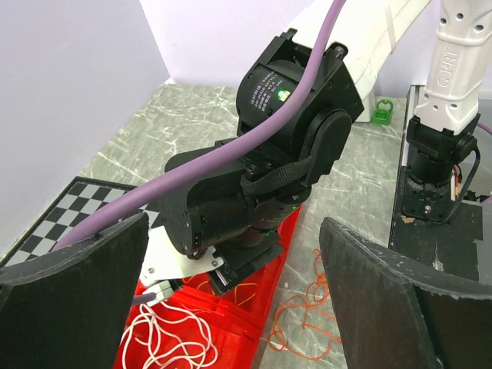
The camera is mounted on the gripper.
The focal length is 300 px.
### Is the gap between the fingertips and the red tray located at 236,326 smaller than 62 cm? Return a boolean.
True

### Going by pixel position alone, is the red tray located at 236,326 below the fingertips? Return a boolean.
True

